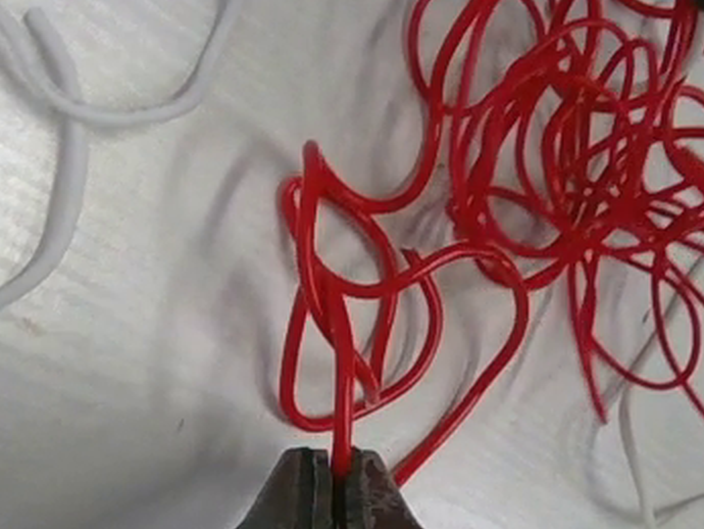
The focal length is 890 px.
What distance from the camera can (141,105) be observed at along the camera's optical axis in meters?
0.15

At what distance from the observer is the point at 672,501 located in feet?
0.73

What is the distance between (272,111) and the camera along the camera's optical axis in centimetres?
16.3

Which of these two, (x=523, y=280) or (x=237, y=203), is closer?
(x=237, y=203)

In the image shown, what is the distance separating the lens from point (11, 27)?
139 millimetres

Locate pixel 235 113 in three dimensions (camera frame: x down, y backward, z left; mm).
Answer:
(-26, -159, 20)

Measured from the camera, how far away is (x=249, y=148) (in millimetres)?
160

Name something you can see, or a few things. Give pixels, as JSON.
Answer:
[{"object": "red cable", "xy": [578, 168]}]

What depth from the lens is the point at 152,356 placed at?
0.491ft

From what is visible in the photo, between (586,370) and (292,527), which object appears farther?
(586,370)

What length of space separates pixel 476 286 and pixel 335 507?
0.08m

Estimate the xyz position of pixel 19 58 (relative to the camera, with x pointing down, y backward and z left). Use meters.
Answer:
(-0.031, -0.140, 0.051)

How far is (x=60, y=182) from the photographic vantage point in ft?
0.47

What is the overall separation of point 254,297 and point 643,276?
0.10 meters

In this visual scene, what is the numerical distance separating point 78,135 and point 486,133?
8.0 centimetres

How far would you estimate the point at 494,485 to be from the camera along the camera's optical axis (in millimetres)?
190

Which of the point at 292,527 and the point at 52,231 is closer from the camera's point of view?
the point at 292,527

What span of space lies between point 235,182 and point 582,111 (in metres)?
0.08
